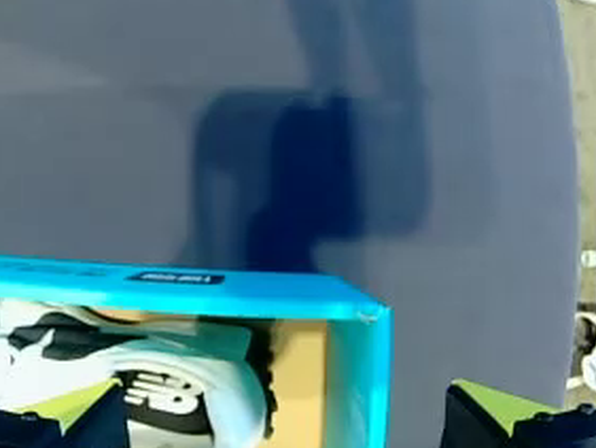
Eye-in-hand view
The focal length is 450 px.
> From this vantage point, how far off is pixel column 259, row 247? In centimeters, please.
Somewhere near 34.0 cm.
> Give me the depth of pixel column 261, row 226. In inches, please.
Looks like 13.4 in.
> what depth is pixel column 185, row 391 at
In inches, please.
The camera is 11.1 in from pixel column 185, row 391.
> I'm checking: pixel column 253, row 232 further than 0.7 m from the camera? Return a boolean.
false
